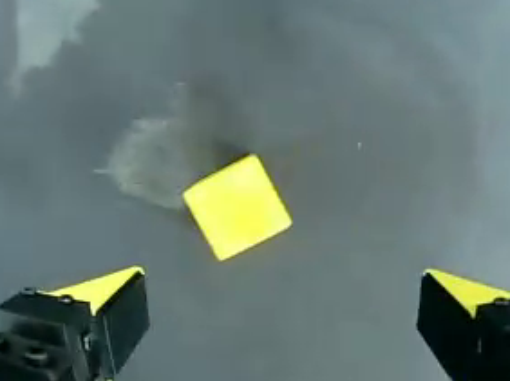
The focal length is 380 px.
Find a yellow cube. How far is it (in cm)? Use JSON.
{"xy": [237, 208], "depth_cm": 14.1}
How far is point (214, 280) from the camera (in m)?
0.168
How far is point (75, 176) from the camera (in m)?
0.162
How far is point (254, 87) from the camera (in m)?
0.173
